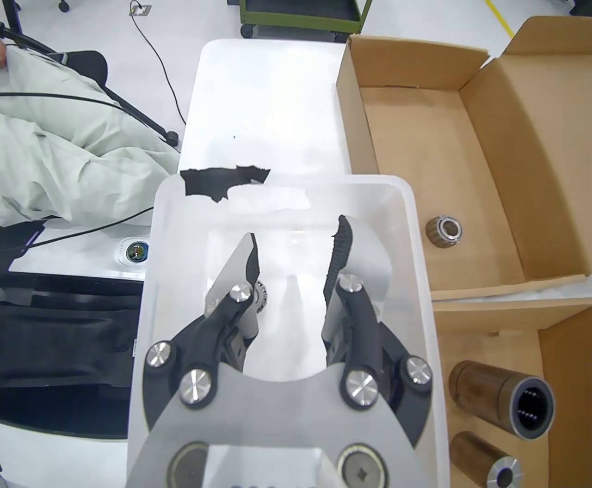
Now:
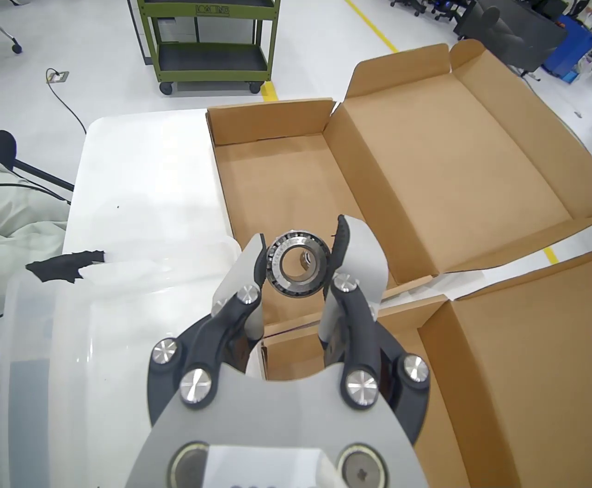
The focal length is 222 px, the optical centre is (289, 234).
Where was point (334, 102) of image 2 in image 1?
[487, 56]
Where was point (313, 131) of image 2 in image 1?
[450, 86]
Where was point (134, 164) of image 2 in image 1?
[252, 95]
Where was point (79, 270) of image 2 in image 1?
[230, 188]
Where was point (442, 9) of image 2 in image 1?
out of view
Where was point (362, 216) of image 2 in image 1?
[497, 194]
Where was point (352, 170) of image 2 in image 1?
[495, 139]
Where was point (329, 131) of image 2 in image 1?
[469, 89]
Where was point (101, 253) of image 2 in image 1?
[267, 172]
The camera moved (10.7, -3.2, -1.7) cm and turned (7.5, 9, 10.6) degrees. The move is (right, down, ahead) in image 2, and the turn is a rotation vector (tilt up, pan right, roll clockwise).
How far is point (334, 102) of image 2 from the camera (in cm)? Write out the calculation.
Same point in image 1: (487, 56)
Lens distortion: too large to triangulate
Depth ≈ 35.3 cm
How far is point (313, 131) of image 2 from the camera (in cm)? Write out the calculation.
Same point in image 1: (450, 86)
Lens distortion: too large to triangulate
Depth ≈ 39.1 cm
